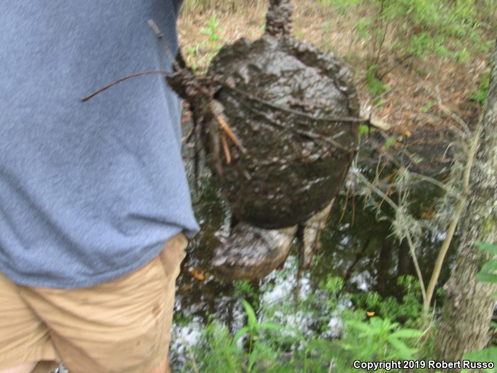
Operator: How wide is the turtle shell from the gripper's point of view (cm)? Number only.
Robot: 26.0
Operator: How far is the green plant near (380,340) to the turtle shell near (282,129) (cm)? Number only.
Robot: 69.1
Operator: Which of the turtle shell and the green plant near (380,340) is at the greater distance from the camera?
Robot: green plant
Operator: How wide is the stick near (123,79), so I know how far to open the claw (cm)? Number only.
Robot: 0.5
